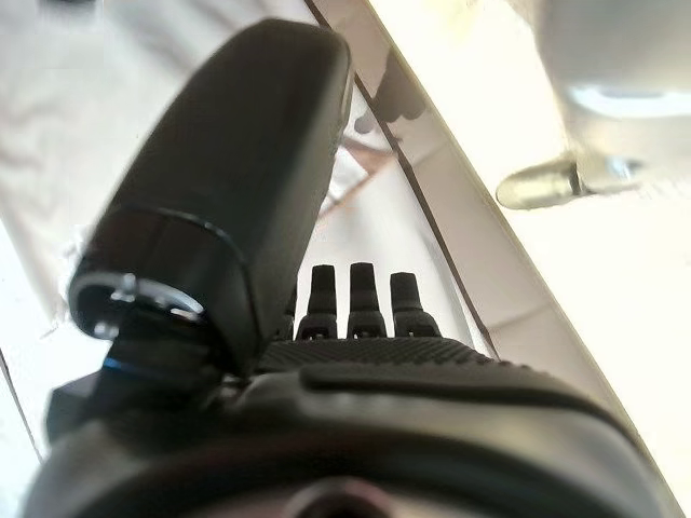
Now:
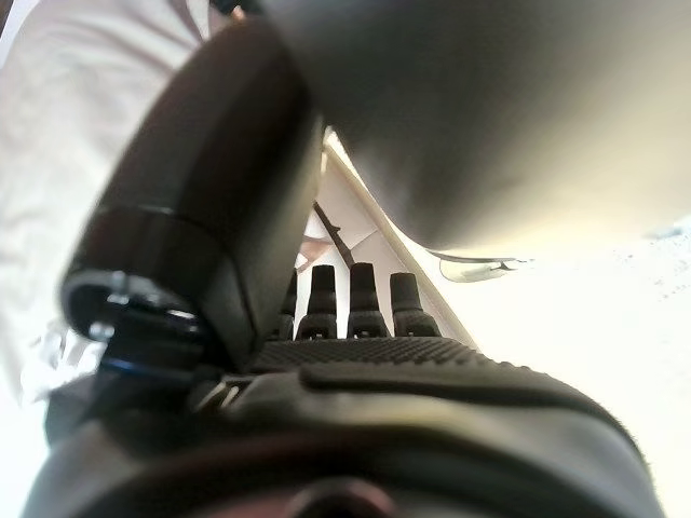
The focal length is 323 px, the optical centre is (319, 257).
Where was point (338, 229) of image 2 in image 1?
[401, 141]
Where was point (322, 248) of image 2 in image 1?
[383, 163]
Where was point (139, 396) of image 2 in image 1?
on the gripper
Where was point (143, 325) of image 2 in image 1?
on the gripper
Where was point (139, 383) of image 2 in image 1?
on the gripper
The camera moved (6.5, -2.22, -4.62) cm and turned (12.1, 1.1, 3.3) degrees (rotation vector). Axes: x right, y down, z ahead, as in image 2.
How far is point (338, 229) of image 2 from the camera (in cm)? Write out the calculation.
Match in image 1: (401, 141)
Lens distortion: small
Without the rotation = (401, 141) rotated by (-12.1, -1.1, -3.3) degrees = (386, 210)
Disparity in x = 386 - 338 = 48 px
Pixels from centre = 386 - 319 = 67 px
Depth = (focal length * move right - pixels from centre * move ahead) / disparity = (323 * 6.5 - 67 * (-4.62)) / 48 = (2099.5 - (-309.54)) / 48 = 2409.04 / 48 = 50.2 cm
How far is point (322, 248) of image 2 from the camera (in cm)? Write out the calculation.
Match in image 1: (383, 163)
Lens distortion: small
Without the rotation = (383, 163) rotated by (-12.1, -1.1, -3.3) degrees = (371, 231)
Disparity in x = 371 - 322 = 49 px
Pixels from centre = 371 - 319 = 52 px
Depth = (focal length * move right - pixels from centre * move ahead) / disparity = (323 * 6.5 - 52 * (-4.62)) / 49 = (2099.5 - (-240.24)) / 49 = 2339.74 / 49 = 47.7 cm
